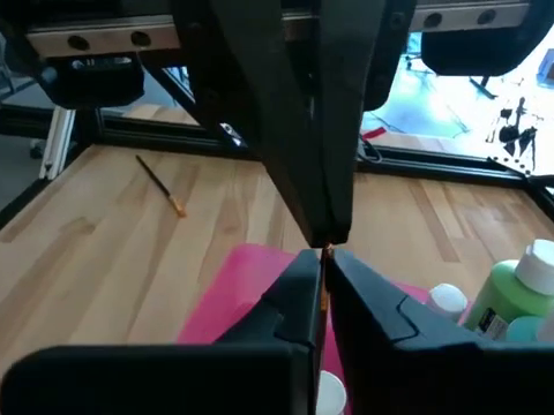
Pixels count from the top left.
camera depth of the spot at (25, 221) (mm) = 449
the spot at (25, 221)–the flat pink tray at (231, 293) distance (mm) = 278
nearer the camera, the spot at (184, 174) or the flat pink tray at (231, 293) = flat pink tray at (231, 293)
